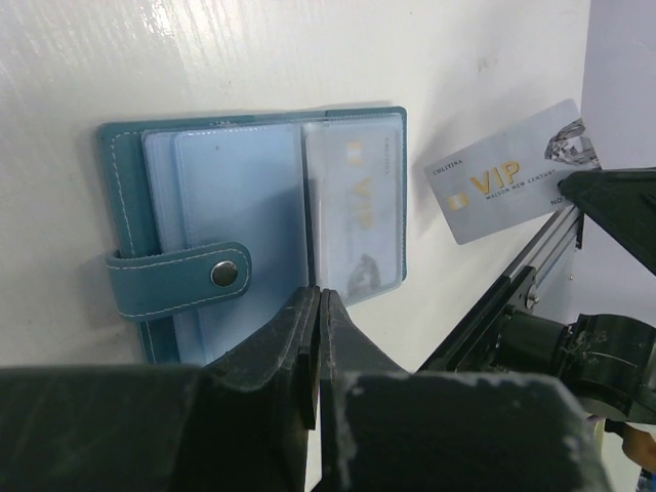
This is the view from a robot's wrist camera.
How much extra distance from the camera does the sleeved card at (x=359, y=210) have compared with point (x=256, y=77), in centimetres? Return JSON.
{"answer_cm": 4.2}

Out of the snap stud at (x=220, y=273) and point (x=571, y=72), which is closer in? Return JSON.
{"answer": "snap stud at (x=220, y=273)"}

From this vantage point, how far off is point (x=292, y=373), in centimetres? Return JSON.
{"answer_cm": 7.3}

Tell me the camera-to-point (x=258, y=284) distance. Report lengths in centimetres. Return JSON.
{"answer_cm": 16.8}

